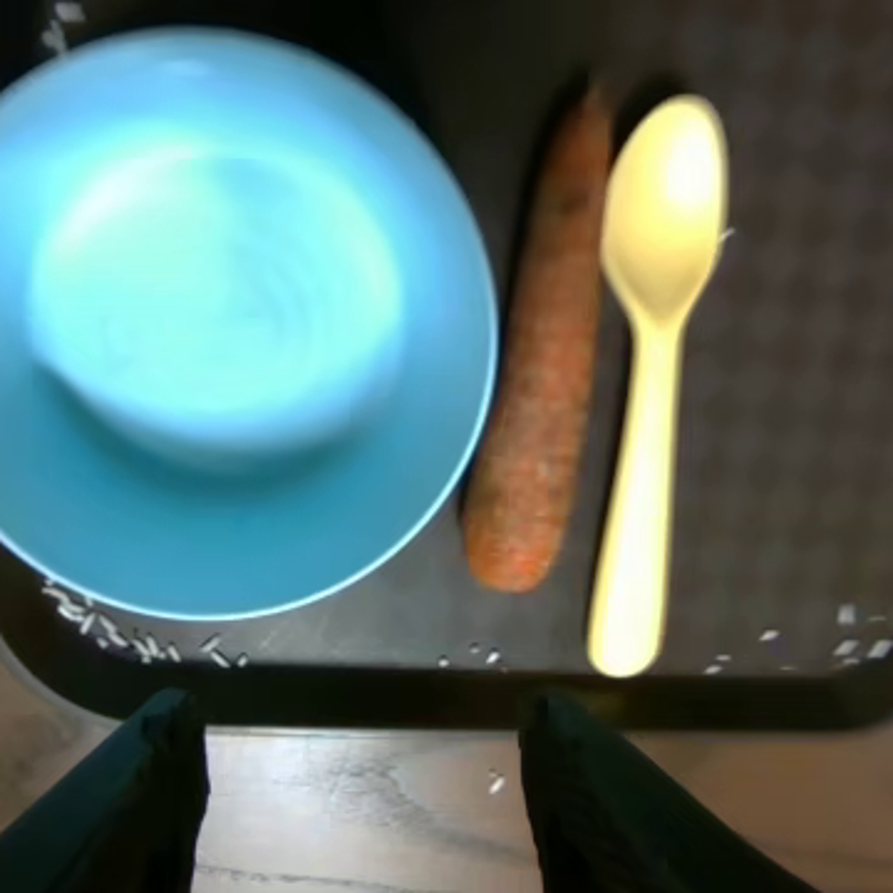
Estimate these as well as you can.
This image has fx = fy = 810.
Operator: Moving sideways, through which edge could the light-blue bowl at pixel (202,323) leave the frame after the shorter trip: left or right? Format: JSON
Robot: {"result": "left"}
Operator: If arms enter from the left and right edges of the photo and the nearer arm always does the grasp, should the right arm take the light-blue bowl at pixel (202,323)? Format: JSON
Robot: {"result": "no"}
